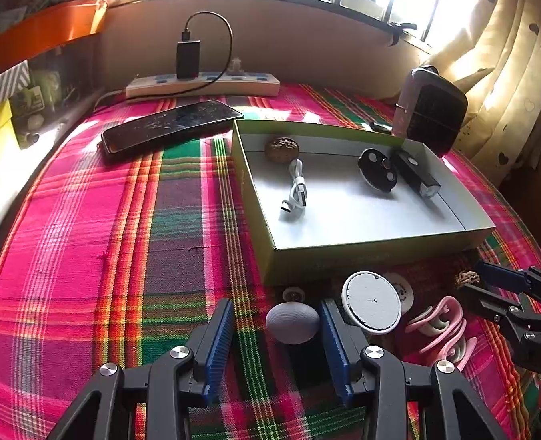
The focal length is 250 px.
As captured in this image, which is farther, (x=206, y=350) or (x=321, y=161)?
(x=321, y=161)

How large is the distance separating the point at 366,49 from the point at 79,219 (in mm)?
650

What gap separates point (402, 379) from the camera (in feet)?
0.184

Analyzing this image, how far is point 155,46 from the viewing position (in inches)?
15.51

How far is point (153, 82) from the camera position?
1.079ft

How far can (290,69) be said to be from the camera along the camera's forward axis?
0.495 m

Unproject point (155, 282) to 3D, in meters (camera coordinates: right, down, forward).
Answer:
(-0.068, 0.035, 0.129)

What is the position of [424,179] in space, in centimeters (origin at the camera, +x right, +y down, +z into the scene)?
(16.4, -4.6, 22.5)

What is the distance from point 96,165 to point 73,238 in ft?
0.300

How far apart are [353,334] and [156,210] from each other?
0.501 feet

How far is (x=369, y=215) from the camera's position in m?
0.198

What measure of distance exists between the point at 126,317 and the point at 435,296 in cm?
21.0

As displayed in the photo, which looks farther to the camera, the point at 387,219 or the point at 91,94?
the point at 91,94

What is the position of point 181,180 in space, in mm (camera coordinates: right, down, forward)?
(-74, -33, 194)

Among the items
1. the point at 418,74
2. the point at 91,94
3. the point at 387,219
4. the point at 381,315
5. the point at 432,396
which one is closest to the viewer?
the point at 432,396

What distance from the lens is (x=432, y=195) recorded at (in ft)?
0.762

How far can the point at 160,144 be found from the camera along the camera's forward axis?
0.226m

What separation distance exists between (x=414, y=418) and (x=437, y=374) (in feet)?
0.246

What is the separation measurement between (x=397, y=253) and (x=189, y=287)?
12.9 centimetres

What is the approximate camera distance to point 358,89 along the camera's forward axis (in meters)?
0.542

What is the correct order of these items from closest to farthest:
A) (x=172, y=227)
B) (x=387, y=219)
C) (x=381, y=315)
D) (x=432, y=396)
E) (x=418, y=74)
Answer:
(x=432, y=396)
(x=381, y=315)
(x=172, y=227)
(x=387, y=219)
(x=418, y=74)

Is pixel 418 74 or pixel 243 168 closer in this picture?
pixel 243 168

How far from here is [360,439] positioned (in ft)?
0.266
